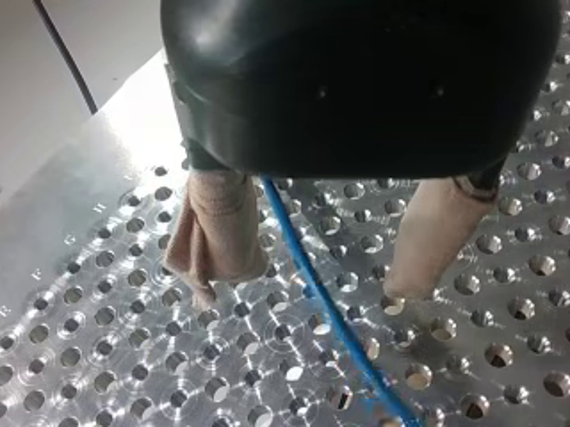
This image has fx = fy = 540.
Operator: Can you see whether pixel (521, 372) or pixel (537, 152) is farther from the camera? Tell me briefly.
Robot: Pixel (537, 152) is the more distant one.
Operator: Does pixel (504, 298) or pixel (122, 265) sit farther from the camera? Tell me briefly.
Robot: Pixel (122, 265), by depth.
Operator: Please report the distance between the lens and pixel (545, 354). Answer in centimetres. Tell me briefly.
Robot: Roughly 18.0cm.
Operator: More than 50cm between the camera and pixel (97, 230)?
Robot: No
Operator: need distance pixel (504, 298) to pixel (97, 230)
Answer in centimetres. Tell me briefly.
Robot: About 17.7cm, straight-line.
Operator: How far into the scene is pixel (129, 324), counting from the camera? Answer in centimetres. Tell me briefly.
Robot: 21.9cm or so.
